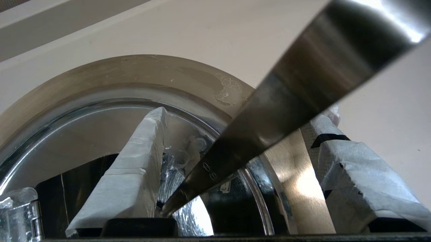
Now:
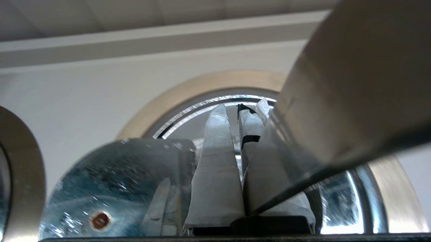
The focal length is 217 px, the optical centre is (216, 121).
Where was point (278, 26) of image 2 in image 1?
out of view
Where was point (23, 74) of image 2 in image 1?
out of view
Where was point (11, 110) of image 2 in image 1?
out of view
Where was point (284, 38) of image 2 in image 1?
out of view
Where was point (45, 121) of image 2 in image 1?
out of view
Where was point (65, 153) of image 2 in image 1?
out of view
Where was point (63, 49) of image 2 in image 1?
out of view
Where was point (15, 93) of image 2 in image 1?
out of view
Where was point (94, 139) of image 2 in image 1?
out of view
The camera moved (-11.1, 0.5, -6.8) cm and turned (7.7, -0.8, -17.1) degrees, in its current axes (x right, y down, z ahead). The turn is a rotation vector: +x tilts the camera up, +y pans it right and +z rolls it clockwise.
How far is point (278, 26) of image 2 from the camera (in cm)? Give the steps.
In image 1: out of view, so can't triangulate
Estimated depth ≈ 23.9 cm
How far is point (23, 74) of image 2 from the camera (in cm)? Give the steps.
In image 1: out of view, so can't triangulate
Estimated depth ≈ 24.3 cm
